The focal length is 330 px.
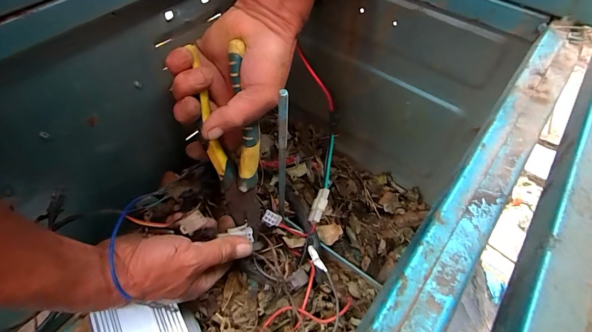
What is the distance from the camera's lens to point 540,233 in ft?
0.349

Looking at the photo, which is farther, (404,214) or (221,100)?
(404,214)

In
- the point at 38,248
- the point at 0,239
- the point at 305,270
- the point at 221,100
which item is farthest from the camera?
the point at 305,270

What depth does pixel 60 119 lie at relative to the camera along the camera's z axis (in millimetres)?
277

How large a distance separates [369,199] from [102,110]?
1.077ft

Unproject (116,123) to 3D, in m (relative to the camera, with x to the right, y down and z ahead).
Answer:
(-0.174, -0.042, 0.321)

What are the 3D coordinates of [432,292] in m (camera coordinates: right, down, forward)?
(0.045, 0.042, 0.108)

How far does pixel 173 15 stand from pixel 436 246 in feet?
1.009

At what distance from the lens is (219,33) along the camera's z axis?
28.7 centimetres

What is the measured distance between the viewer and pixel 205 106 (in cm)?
29.9

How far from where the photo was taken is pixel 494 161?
0.475ft

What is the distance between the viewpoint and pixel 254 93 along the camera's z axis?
0.884 feet

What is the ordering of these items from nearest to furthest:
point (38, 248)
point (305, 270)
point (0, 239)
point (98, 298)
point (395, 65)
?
1. point (0, 239)
2. point (38, 248)
3. point (98, 298)
4. point (395, 65)
5. point (305, 270)

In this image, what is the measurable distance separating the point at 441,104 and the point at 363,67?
9.5 cm

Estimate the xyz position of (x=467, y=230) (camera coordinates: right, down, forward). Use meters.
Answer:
(0.064, 0.024, 0.123)

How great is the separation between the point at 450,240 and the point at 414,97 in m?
0.270

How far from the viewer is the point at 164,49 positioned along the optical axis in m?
0.324

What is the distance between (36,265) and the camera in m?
0.200

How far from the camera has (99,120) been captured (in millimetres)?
306

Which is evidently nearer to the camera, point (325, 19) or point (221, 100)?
point (221, 100)

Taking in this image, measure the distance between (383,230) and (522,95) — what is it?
294mm

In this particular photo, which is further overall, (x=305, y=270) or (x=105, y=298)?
(x=305, y=270)

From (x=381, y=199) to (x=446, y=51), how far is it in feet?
0.670
